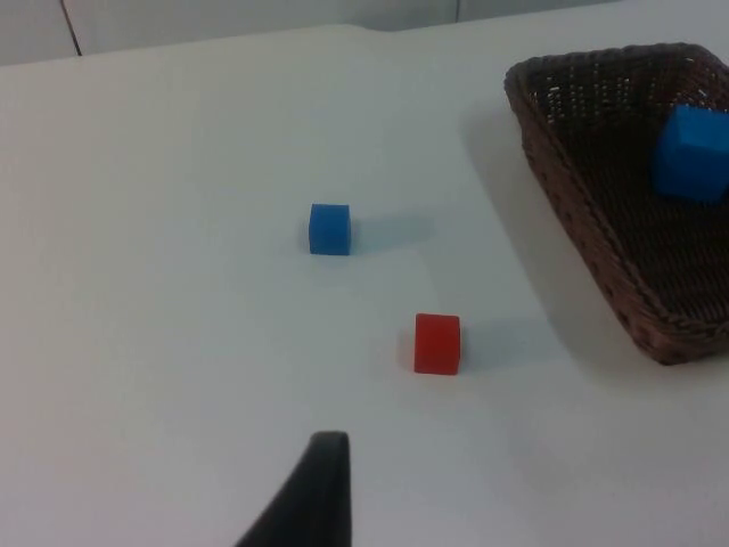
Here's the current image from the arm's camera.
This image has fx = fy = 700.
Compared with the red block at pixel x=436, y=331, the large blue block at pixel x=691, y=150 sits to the right in the photo.
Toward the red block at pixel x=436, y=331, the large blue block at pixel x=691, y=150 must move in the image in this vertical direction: down.
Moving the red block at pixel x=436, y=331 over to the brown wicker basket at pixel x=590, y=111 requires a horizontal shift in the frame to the right.
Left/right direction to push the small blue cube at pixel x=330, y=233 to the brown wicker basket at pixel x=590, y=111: right.
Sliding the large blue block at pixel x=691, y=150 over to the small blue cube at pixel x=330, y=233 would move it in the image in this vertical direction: down.
